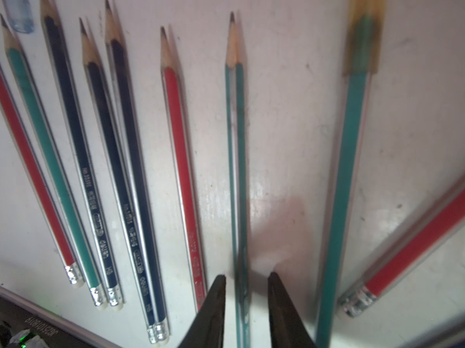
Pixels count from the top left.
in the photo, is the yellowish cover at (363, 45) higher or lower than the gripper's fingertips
Higher.
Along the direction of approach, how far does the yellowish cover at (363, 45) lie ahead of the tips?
0.4 inches.
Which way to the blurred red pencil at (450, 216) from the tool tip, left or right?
Right.
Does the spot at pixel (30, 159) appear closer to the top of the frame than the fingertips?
Yes.
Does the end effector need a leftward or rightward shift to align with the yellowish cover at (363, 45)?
Right.
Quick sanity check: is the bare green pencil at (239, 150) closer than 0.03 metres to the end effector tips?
No.
